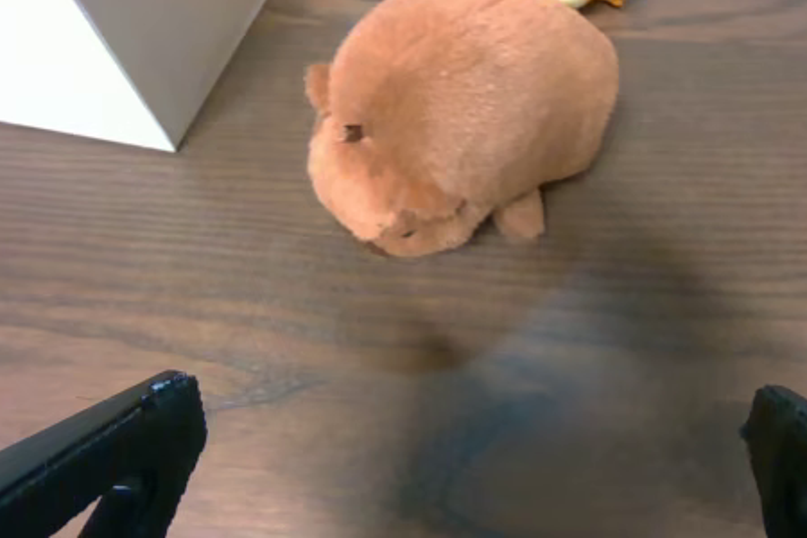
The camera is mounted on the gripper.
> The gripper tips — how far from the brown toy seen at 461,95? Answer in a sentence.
The distance separating the brown toy seen at 461,95 from the fingertips is 10.6 centimeters.
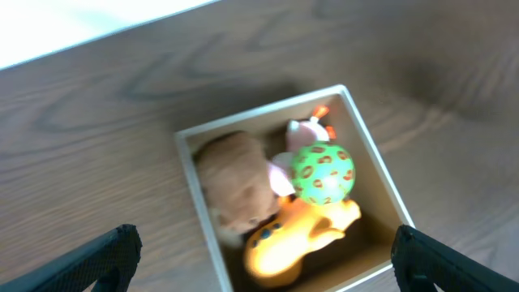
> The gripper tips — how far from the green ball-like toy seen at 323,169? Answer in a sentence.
The distance separating the green ball-like toy seen at 323,169 from the fingertips is 17.9 centimeters.
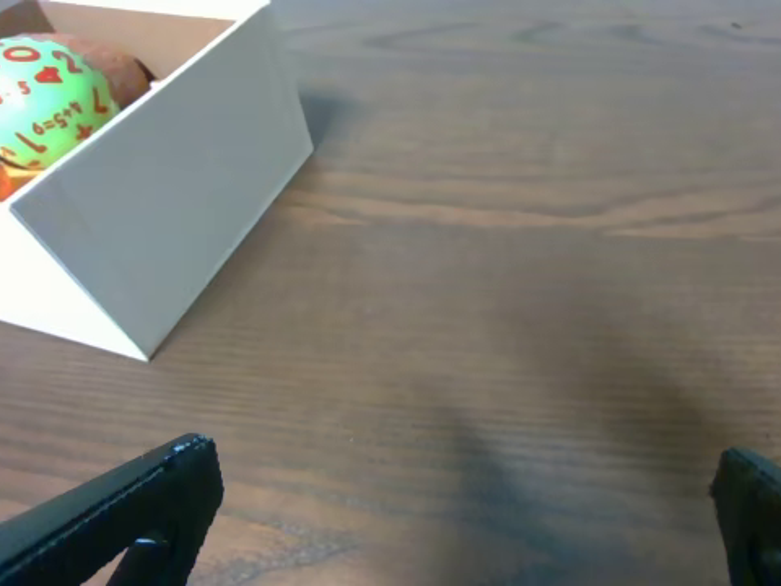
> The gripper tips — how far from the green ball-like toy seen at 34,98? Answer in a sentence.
The distance separating the green ball-like toy seen at 34,98 from the fingertips is 28.5 centimeters.
